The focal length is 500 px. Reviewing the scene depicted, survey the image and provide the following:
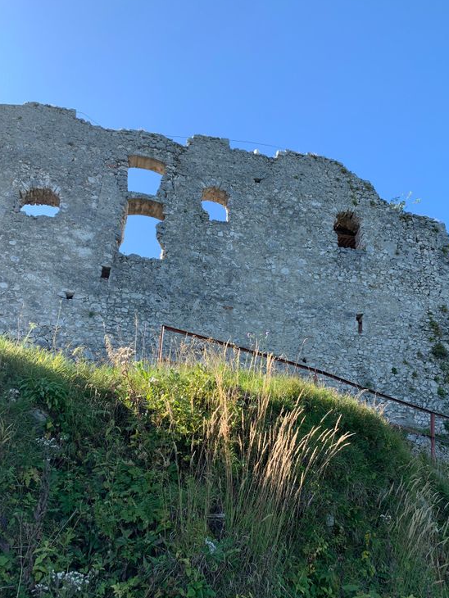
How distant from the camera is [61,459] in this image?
4.24 metres

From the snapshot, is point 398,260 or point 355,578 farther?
point 398,260

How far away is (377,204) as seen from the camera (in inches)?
529

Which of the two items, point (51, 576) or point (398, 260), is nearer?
point (51, 576)

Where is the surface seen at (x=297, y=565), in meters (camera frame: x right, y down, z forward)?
(0.57, 2.07, 3.87)

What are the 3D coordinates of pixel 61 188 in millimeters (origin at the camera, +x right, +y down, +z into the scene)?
(-3714, -2525, 11444)

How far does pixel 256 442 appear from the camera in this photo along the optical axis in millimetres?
4859

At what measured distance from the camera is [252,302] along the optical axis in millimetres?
11459

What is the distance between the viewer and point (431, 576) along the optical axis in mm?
4216

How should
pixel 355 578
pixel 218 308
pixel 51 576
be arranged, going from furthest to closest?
1. pixel 218 308
2. pixel 355 578
3. pixel 51 576

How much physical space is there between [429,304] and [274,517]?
9.93 m

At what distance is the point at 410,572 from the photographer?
414 centimetres

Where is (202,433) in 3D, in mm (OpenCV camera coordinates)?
(-201, 1255, 4661)

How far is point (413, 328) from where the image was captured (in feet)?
40.0

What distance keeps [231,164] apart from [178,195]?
1.81 meters

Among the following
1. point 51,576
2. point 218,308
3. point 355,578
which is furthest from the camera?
point 218,308

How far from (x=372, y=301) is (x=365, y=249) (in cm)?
147

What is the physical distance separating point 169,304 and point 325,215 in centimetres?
486

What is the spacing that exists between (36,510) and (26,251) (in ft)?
26.3

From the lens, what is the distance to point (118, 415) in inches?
195

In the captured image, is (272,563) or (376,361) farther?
(376,361)

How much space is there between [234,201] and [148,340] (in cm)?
419

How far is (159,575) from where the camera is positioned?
3.41m
